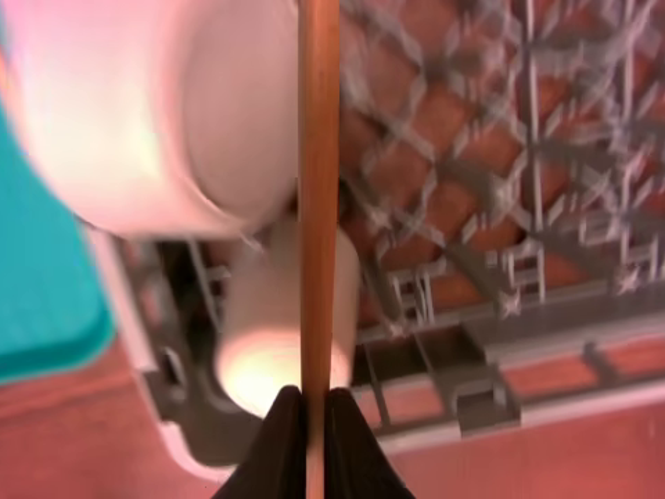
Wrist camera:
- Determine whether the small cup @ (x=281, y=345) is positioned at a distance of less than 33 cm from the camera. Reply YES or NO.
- YES
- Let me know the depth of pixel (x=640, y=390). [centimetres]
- Estimated at 22.0 cm.
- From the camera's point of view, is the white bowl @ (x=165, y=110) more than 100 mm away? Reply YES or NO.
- YES
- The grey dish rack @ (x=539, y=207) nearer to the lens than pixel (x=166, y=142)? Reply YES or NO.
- NO
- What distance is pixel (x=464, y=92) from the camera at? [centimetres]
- It's 24.6 cm away.
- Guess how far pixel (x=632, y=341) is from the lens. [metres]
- 0.248 m or so.
